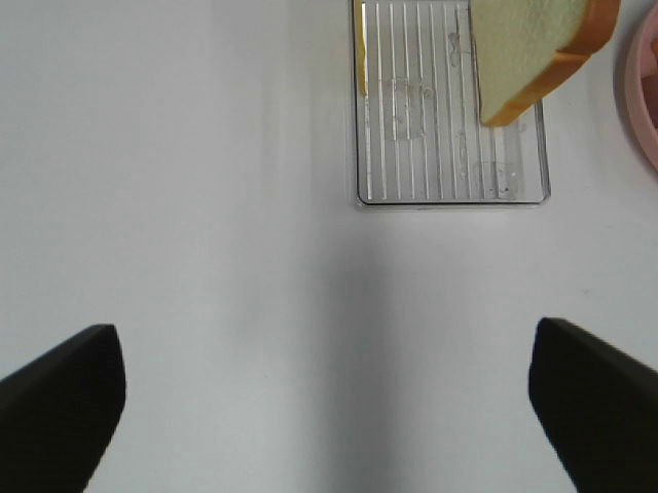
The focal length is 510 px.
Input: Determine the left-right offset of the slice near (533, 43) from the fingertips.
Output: 135 mm to the right.
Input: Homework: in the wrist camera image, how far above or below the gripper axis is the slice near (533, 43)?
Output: 64 mm up.
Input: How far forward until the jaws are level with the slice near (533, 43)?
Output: 243 mm.
